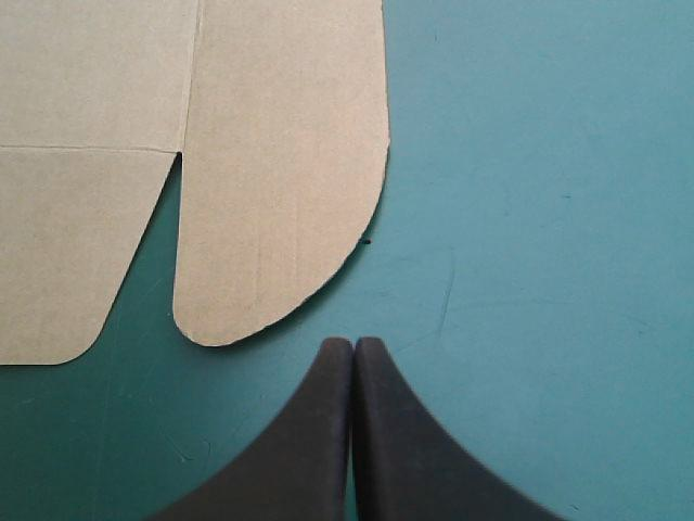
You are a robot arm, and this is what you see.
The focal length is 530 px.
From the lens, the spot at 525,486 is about 172 millimeters away.
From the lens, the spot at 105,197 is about 222 millimeters away.
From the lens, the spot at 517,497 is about 64 millimeters away.
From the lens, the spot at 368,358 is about 105 millimeters away.
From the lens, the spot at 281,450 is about 75 millimeters away.
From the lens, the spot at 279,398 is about 188 millimeters away.
